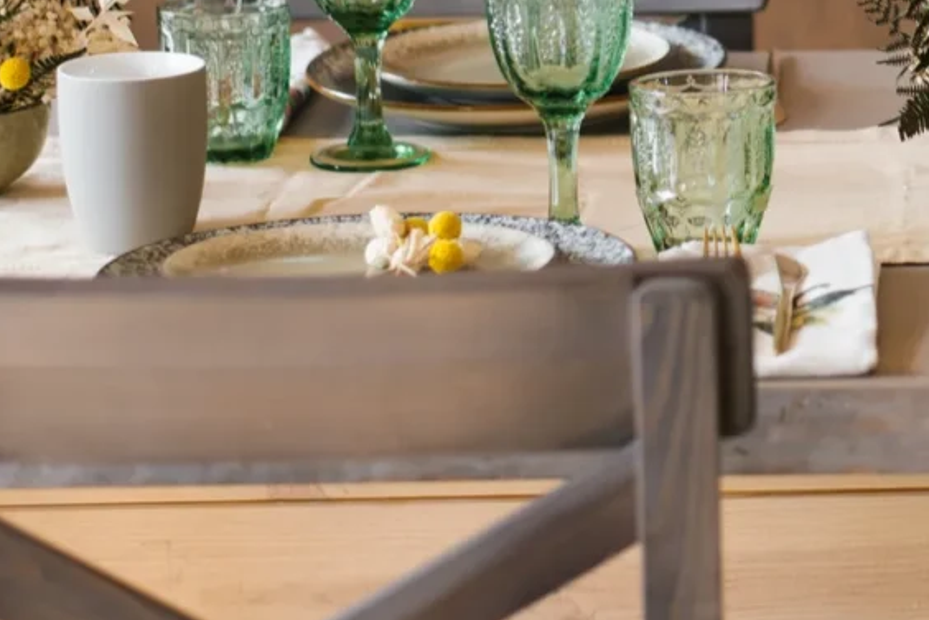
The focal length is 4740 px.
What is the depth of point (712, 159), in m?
2.277
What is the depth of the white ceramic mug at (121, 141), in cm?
229.4
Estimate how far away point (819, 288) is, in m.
2.182
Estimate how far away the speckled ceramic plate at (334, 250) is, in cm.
223.8
